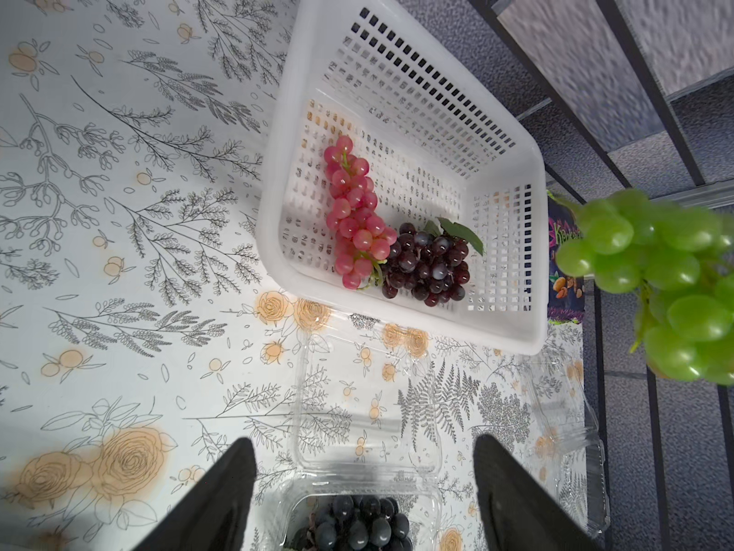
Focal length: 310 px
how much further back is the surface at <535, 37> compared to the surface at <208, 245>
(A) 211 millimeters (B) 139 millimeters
B
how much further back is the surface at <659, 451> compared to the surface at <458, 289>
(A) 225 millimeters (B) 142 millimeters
A
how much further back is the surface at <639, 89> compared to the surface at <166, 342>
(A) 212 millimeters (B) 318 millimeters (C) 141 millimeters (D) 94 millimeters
A
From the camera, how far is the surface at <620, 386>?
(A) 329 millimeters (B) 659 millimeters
B
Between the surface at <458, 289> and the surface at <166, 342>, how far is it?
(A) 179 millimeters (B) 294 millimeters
B
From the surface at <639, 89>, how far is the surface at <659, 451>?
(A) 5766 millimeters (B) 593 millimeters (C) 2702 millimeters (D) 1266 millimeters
B
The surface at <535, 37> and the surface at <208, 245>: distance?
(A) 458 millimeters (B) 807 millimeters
A
